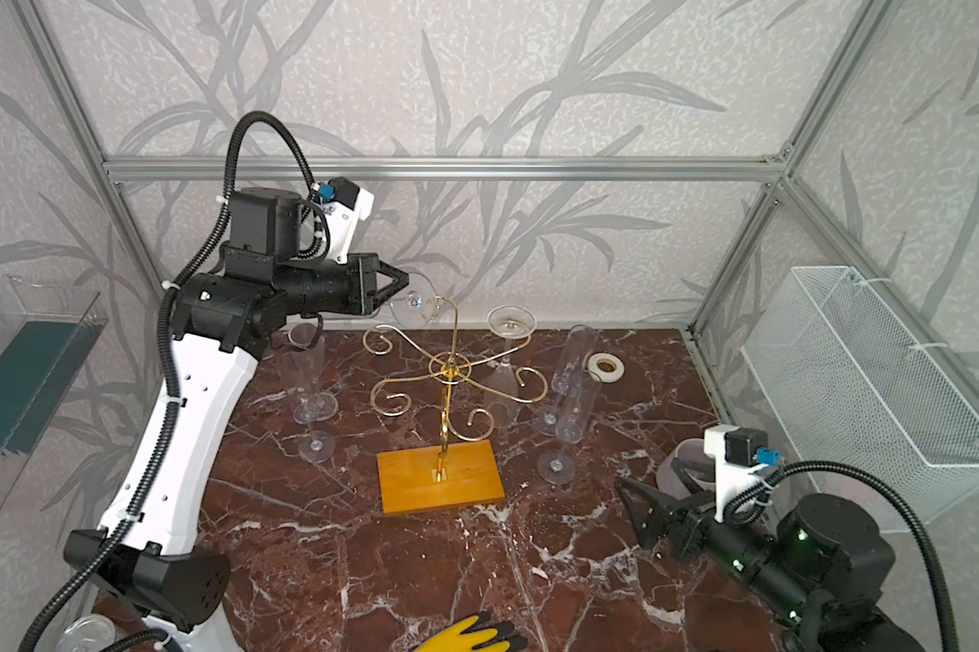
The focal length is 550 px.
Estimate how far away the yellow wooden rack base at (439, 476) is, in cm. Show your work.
Physical span ≈ 21.5 cm
Endpoints: (380, 483), (498, 468)
Apparent span = √((498 - 380)² + (483 - 468)²) = 119 px
Distance = focal length · physical span / apparent span = 550 · 21.5 / 119 = 99.4 cm
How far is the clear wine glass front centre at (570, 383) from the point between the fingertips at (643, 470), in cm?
36.9
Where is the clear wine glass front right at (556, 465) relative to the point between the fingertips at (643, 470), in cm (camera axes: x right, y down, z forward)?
-1.1, 5.3, 35.5
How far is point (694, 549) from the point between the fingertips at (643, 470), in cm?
10.6
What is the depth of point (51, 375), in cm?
67.1
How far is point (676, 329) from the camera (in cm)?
125.7
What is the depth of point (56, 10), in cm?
79.1
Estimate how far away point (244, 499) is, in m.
0.968
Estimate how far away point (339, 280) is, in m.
0.591
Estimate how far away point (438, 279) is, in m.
1.190
